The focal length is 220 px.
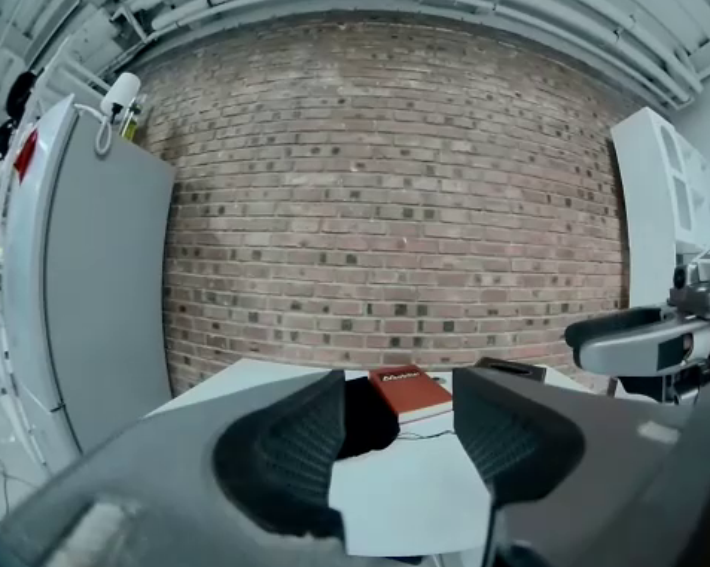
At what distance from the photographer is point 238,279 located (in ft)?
2.780

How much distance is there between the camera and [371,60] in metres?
0.731

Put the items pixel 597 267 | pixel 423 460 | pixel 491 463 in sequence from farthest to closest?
1. pixel 597 267
2. pixel 423 460
3. pixel 491 463

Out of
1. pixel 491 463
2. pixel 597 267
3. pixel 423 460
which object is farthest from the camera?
pixel 597 267

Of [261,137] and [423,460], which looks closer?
[423,460]

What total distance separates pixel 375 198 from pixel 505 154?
578mm

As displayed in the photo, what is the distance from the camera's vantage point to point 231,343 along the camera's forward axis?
0.868 m

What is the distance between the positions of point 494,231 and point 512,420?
85.8cm

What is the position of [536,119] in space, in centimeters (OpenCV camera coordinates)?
(80.2, -74.8, 65.8)

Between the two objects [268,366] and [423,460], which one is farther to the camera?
[268,366]

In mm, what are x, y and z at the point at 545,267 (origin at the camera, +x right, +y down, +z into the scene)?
(761, -54, 707)

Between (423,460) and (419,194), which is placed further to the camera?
(419,194)

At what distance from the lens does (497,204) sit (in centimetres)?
71.6

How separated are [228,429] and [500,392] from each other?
80 millimetres

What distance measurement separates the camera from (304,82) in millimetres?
770

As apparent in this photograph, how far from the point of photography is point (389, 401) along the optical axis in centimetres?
54.3

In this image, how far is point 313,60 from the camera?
29.89 inches

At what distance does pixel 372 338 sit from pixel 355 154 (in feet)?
2.259

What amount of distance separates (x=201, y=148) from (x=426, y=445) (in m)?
1.336

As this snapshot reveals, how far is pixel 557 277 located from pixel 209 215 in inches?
57.80

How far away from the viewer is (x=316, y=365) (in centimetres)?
83.3

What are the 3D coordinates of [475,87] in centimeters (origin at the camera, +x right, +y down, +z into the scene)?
(50.2, -87.3, 68.5)

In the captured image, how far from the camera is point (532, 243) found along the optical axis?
70.9 cm
